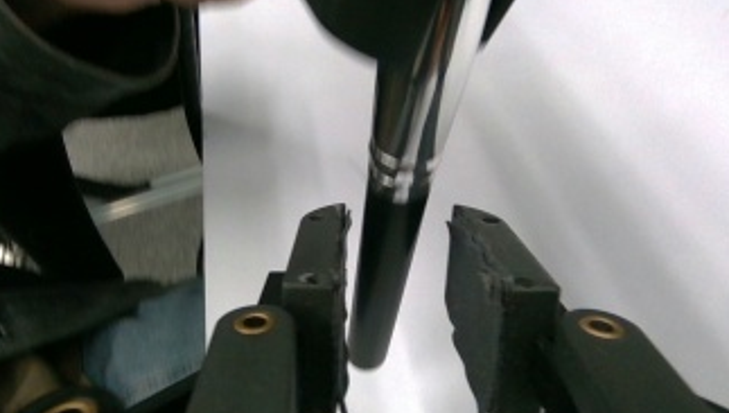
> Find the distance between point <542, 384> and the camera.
~71 millimetres
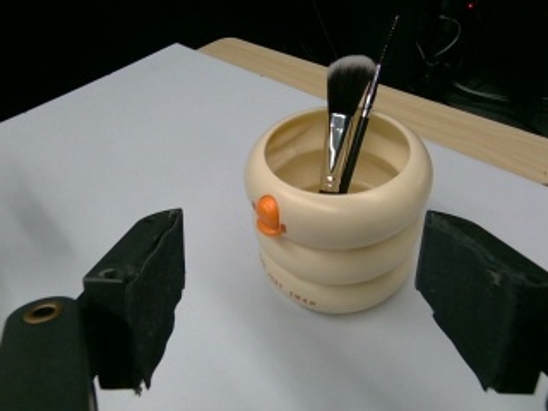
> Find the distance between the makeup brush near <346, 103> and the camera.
~215 millimetres
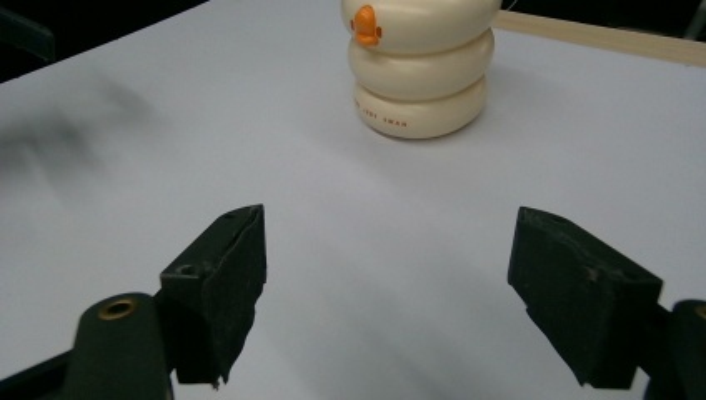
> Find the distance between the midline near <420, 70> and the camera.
~224 millimetres
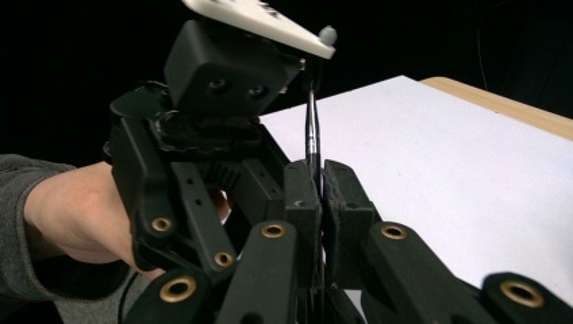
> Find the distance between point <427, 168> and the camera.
~345 millimetres
